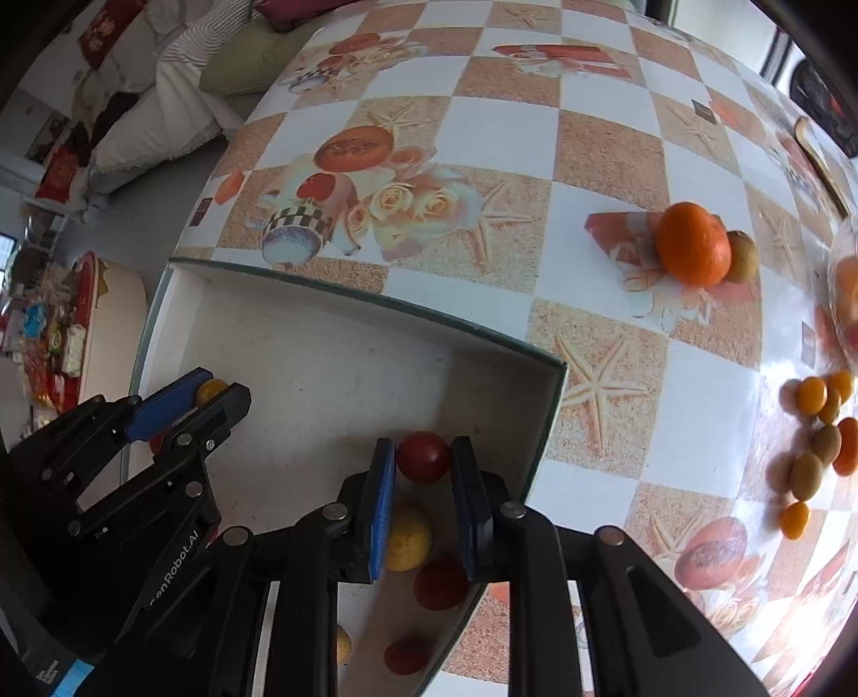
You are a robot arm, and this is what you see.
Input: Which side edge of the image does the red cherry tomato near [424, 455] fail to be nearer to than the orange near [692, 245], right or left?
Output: right
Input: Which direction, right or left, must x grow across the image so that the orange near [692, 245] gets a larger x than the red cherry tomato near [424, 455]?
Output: right
